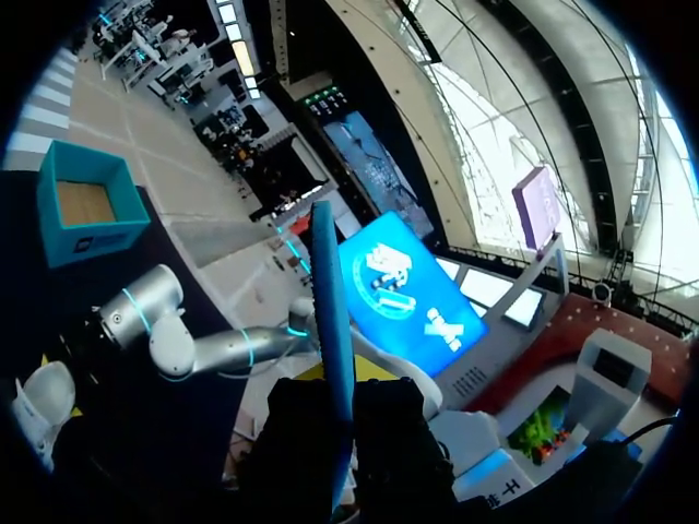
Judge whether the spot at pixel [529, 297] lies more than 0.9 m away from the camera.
Yes.
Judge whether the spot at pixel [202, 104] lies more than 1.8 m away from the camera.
Yes.
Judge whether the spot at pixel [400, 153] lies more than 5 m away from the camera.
Yes.
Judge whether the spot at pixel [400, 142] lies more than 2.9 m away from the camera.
Yes.
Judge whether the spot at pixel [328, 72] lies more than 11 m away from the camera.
No.
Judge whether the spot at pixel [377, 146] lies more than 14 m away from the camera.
No.
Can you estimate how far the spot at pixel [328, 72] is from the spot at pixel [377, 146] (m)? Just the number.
3.24
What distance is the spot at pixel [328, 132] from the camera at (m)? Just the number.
6.59
